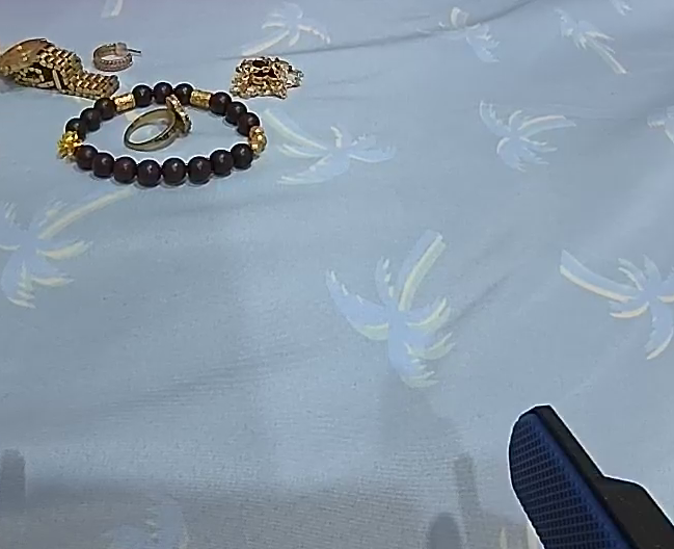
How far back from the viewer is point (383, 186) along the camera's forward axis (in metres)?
0.21

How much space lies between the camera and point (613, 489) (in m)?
0.09

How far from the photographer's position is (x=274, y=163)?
0.22m

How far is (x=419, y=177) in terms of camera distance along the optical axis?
221mm

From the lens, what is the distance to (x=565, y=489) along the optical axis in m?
0.10

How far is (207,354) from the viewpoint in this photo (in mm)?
160

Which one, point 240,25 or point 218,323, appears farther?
point 240,25

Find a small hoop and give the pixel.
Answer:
(114, 55)

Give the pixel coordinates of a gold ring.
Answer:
[153, 131]

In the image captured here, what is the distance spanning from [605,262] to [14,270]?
186 mm

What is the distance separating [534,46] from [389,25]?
77 mm

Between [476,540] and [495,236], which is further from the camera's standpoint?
[495,236]

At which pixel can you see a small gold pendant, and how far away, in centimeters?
(267, 76), 25.0 centimeters

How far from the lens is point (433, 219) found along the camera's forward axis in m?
0.21

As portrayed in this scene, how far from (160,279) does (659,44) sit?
0.34m

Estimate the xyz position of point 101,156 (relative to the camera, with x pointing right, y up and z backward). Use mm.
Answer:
(-76, 38, -197)

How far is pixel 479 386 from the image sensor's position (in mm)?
164

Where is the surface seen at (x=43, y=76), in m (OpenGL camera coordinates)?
(-0.116, 0.079, -0.229)

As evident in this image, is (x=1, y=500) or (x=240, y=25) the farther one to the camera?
(x=240, y=25)

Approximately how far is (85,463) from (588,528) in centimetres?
10.6
